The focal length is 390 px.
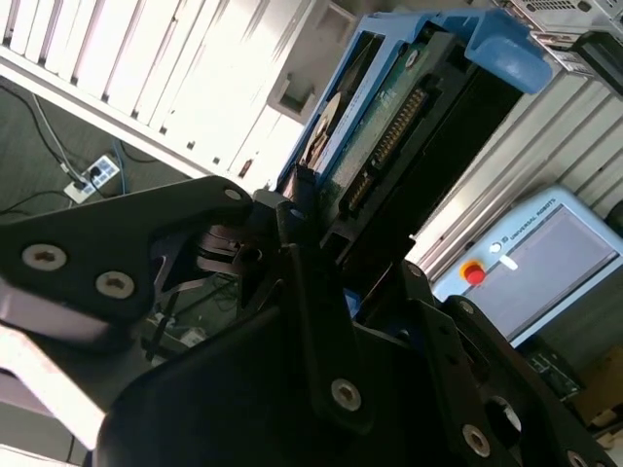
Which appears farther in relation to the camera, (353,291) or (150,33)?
(150,33)

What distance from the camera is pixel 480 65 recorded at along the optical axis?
0.09 meters

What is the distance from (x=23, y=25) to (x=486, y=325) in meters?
0.59

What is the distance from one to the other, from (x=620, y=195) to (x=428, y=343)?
0.68m

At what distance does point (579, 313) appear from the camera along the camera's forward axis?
1851mm

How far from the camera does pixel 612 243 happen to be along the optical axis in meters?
0.58

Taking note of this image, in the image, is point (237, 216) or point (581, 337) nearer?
point (237, 216)

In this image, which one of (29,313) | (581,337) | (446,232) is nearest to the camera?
(29,313)

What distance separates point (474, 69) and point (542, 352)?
2.17 meters

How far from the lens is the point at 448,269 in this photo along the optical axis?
60.9cm

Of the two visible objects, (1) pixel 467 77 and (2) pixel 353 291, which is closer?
(1) pixel 467 77

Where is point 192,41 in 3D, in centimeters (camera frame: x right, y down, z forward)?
(-14.3, -23.3, 46.8)

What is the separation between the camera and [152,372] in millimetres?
61

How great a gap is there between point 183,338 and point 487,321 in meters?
1.87

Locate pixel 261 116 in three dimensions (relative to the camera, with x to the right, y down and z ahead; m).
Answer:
(-0.064, -0.154, 0.515)

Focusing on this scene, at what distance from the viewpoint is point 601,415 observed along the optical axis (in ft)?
6.16

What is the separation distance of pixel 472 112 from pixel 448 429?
7.6 centimetres

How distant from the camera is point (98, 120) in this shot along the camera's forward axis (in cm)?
50.9

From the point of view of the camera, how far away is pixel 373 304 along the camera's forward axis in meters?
0.13

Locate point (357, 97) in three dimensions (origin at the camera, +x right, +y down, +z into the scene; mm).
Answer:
(20, -55, 157)

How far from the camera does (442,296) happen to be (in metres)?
0.62

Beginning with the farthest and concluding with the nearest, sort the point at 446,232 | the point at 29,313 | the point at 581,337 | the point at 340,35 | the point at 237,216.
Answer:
the point at 581,337 → the point at 446,232 → the point at 340,35 → the point at 237,216 → the point at 29,313
